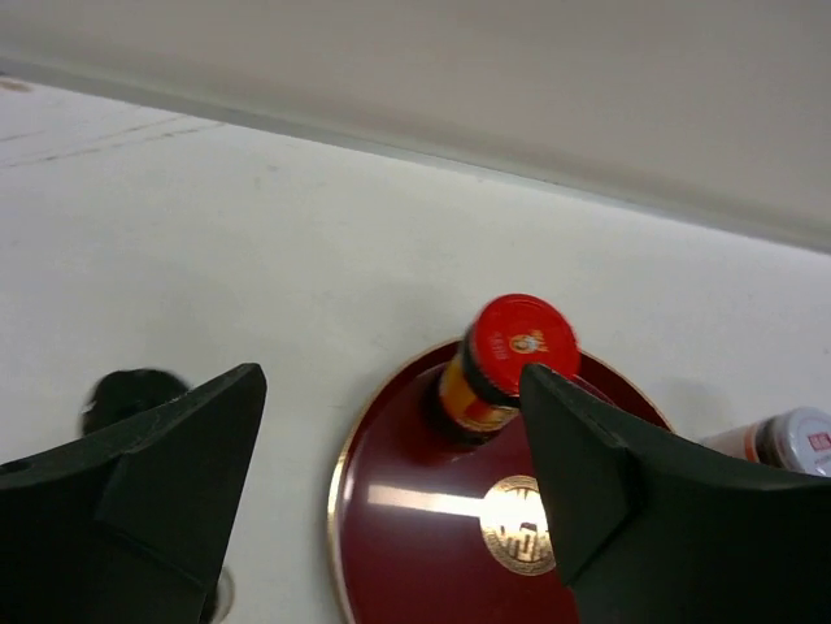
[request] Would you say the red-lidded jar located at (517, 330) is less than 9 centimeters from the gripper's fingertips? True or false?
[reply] False
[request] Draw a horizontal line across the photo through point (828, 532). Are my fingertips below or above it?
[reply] Above
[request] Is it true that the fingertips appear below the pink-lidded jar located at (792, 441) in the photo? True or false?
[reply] False
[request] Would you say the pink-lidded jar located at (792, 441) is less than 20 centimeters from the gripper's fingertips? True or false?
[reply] False
